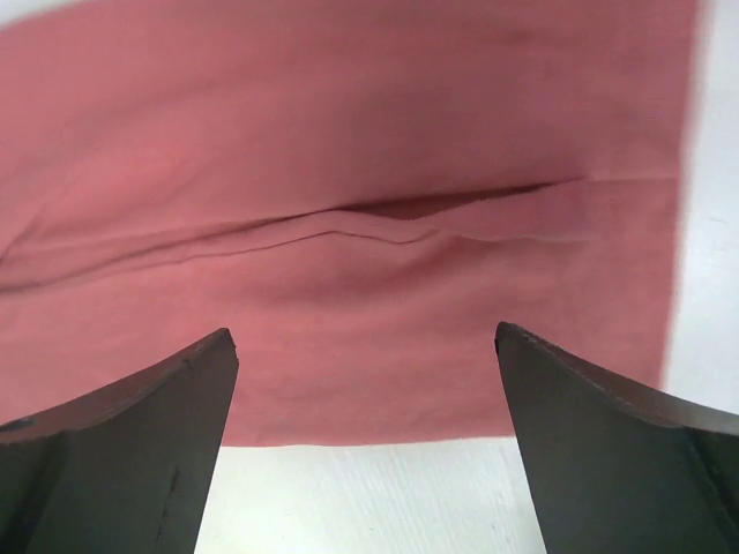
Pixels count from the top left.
### Between the red shirt at <346, 127> and the spot at pixel <407, 324>, how far is it in mm?
About 96 mm.

### In this picture, how far from the camera is the spot at pixel <37, 357> in mm?
About 314 mm.

### i need the depth for the red shirt at <346, 127>
Report lengths in mm.
About 192 mm.

### Camera distance of the spot at pixel <397, 267> in mm?
About 210 mm.

### Less than 400 mm from the camera: is that where the spot at pixel <715, 164> is? True or false?
True.

### When you look at this picture and think about how far things are from the camera, which would you say is nearer, the spot at pixel <411, 411> or the spot at pixel <370, 525>?
The spot at pixel <411, 411>.

